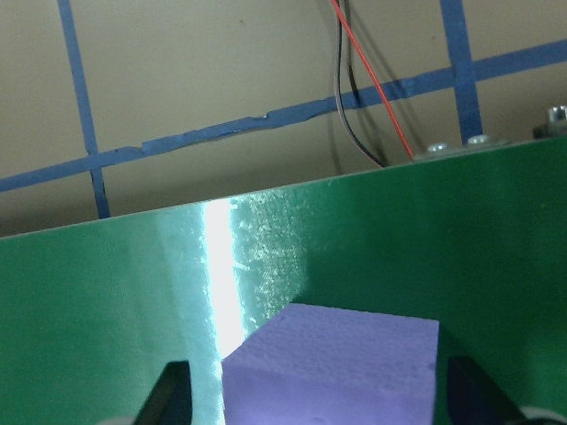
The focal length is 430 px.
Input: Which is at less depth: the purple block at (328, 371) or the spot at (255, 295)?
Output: Closer: the purple block at (328, 371)
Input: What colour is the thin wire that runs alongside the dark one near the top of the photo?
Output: The wire beside the dark one is red.
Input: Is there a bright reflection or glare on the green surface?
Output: Yes, a bright vertical streak
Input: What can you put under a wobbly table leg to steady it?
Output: A folded piece of card
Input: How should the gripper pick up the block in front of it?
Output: Close gently on opposite sides, then lift
